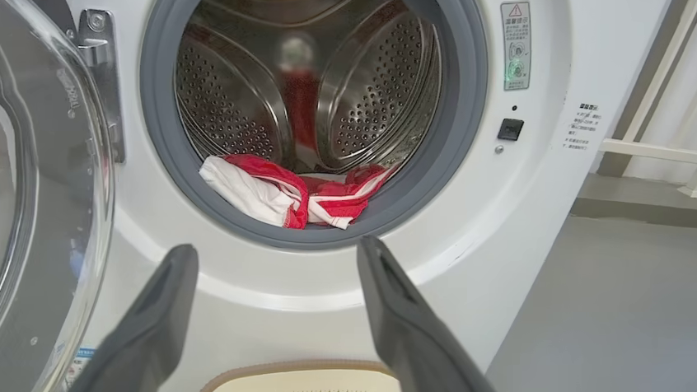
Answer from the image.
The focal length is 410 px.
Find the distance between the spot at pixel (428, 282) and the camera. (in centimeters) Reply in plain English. The estimated depth of the spot at pixel (428, 282) from the camera is 46.4 cm.
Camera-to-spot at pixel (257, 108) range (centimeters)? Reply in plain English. The camera is separated from the spot at pixel (257, 108) by 66.7 cm.
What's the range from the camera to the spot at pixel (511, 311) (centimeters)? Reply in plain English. The estimated depth of the spot at pixel (511, 311) from the camera is 50.7 cm.
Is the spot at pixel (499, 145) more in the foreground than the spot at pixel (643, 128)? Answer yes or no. yes
